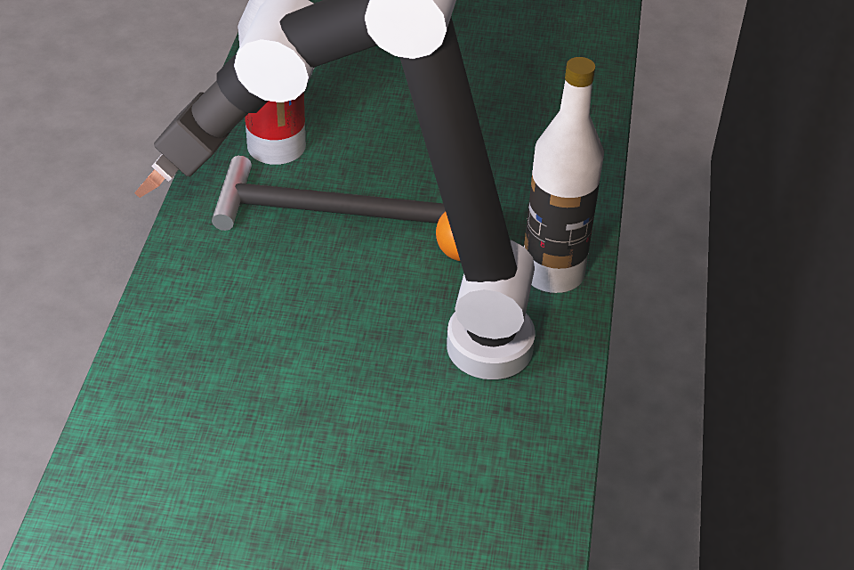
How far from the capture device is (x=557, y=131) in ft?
4.952

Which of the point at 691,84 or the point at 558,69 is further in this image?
the point at 691,84

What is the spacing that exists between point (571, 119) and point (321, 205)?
37.0 cm

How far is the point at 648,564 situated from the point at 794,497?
760 millimetres

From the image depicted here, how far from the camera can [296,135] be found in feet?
5.840

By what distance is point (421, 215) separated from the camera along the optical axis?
5.617 ft

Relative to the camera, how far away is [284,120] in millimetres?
1750

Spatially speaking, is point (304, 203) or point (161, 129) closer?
point (304, 203)

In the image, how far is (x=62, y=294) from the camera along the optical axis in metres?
2.650

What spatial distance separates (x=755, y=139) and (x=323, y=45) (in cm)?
116.1

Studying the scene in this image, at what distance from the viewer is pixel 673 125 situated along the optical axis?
3.065 metres

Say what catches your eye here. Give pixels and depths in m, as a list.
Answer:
- hammer (311, 200): 1.719 m

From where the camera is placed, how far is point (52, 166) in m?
2.904

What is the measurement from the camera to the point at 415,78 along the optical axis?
1305mm

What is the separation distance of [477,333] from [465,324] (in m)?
0.017

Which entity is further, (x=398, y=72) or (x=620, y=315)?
(x=620, y=315)

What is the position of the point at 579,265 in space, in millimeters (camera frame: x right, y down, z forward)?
(178, -22, 1633)

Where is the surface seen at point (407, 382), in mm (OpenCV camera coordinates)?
(-21, 108, 1547)
